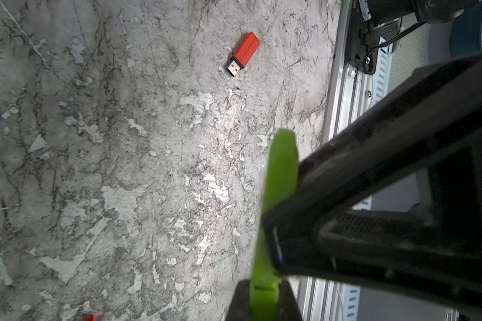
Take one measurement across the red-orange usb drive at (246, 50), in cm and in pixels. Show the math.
True span ≈ 5.0 cm
Opposite edges: (231, 73), (256, 36)
Span in the image = √((256 - 231)² + (73 - 36)²) = 45 px
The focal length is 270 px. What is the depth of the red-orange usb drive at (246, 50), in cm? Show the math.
Depth = focal length · true span / span in the image = 270 · 5.0 / 45 = 30.0 cm
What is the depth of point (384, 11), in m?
0.391
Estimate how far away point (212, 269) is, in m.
0.278
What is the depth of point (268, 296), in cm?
7.7
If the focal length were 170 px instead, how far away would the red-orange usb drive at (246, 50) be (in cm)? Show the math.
Depth = focal length · true span / span in the image = 170 · 5.0 / 45 = 18.9 cm
